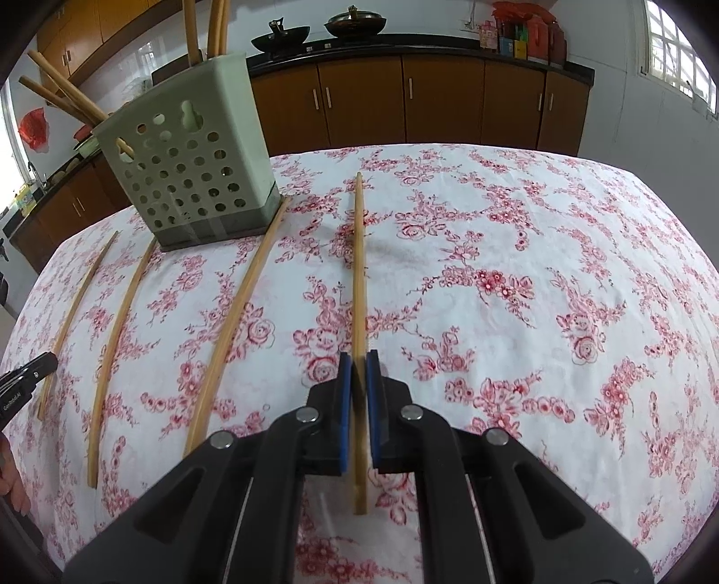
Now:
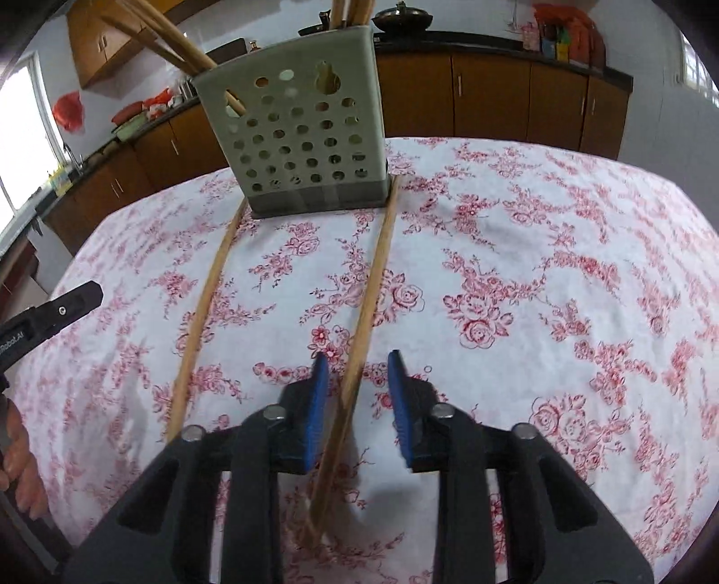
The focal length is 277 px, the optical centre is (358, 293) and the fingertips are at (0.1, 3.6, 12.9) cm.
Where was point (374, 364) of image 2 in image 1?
[222, 400]
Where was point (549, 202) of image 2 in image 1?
[455, 209]
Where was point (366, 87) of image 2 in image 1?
[227, 120]
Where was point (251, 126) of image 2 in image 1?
[142, 169]
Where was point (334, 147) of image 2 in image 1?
[210, 181]
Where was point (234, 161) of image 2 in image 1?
[136, 201]
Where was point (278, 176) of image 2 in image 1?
[171, 212]
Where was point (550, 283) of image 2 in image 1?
[427, 309]
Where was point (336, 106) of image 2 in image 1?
[203, 142]
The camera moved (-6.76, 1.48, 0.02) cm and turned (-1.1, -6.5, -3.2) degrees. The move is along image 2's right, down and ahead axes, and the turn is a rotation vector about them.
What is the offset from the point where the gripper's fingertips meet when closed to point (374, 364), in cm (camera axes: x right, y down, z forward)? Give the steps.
Same point in image 1: (222, 400)
Lens distortion: too large to triangulate
Estimated depth ≈ 13.3 cm
Right of the camera = (x − centre x) × depth ÷ focal length = (374 − 358) × 13.3 ÷ 277 = 0.8 cm
Down from the camera = (y − centre y) × depth ÷ focal length = (364 − 293) × 13.3 ÷ 277 = 3.4 cm
Offset = (right, down, depth) − fingertips = (0.8, 3.4, 13.3) − (0.1, 3.6, 12.9) = (0.7, -0.2, 0.4) cm
Would closing now pinch that exact spot? yes
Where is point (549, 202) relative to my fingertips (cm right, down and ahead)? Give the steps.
Same point in image 1: (455, 209)
Lens distortion: too large to triangulate
Estimated depth ≈ 19.9 cm
Right of the camera ≈ 17.5 cm
Down from the camera ≈ -8.3 cm
Offset = (right, down, depth) − fingertips = (17.5, -8.3, 19.9) − (0.1, 3.6, 12.9) = (17.4, -11.9, 7.0) cm
Would closing now pinch that exact spot? no
